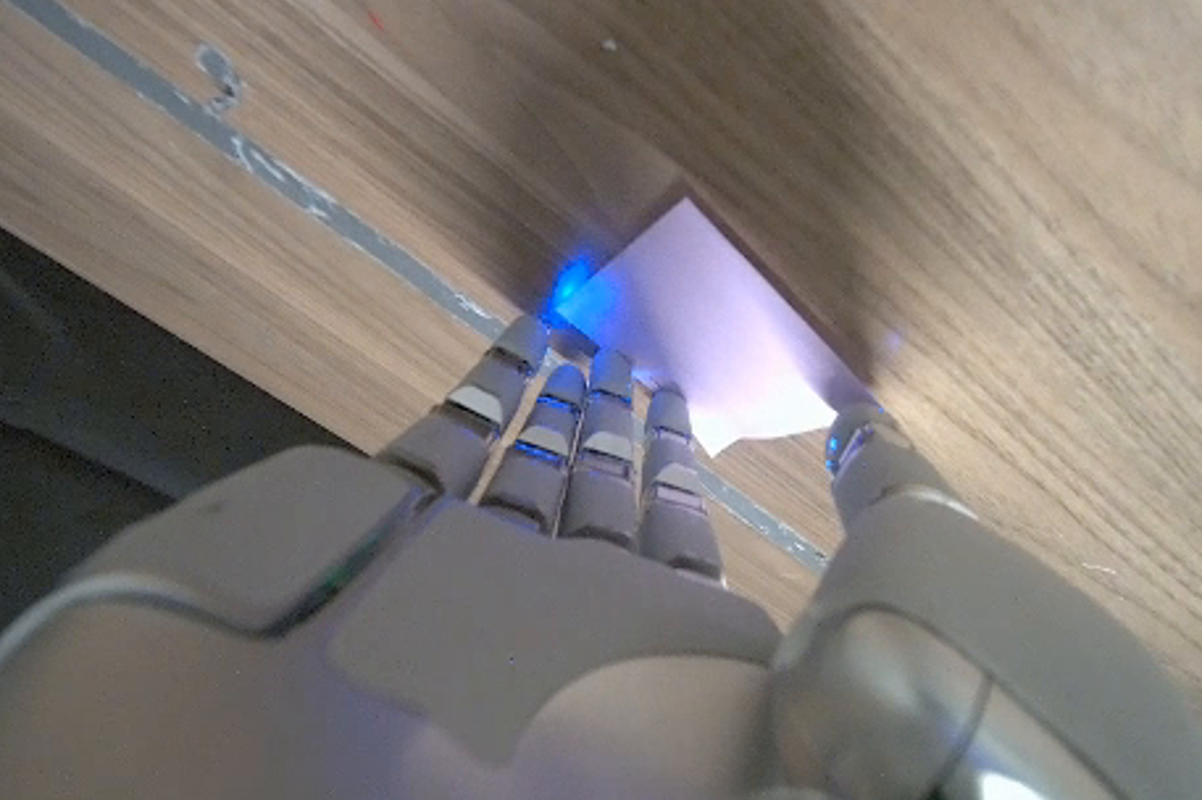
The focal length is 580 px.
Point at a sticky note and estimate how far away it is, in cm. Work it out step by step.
Location: (708, 335)
Edges: (622, 254), (800, 432)
Span in the image = sqrt((800 - 622)^2 + (432 - 254)^2) = 252 px
Actual span: about 7.1 cm
Distance = focal length * actual span / span in the image = 580 * 7.1 / 252 = 16.3 cm
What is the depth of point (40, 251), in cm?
32.9
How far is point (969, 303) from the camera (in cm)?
12.0
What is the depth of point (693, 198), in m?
0.127
